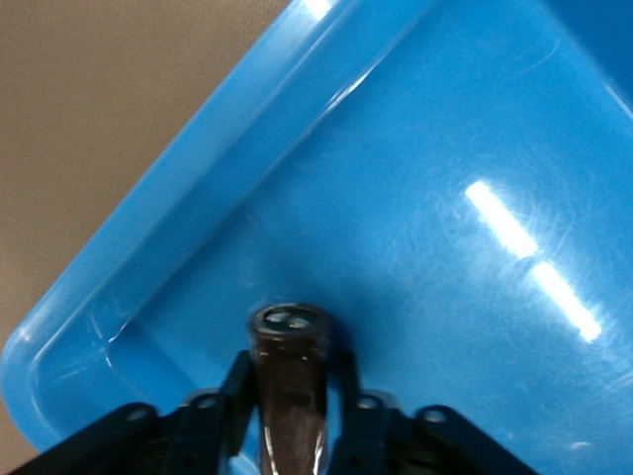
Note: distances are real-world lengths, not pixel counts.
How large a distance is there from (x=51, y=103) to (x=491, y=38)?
159mm

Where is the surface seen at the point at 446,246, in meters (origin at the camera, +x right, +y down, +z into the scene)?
(0.046, 0.002, 0.140)

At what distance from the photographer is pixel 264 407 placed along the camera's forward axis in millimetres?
135

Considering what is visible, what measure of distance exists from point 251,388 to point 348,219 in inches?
2.95

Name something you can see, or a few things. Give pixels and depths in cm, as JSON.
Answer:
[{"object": "capacitor", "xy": [290, 381], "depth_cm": 13.2}]

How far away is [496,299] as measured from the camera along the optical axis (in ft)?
0.467

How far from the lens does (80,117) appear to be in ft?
0.473

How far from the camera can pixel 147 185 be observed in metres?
0.111

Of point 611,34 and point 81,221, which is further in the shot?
point 81,221

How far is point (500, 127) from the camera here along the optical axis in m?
0.128

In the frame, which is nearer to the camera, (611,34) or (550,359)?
(611,34)

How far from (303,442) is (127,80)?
145mm

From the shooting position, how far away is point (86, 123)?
5.69 inches

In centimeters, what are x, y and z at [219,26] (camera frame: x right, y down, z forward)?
(-3.5, -7.4, 13.1)

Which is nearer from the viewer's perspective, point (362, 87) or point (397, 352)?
point (362, 87)

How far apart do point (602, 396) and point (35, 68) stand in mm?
249

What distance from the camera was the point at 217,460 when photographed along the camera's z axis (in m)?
0.086

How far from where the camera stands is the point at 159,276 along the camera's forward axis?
15.0 centimetres
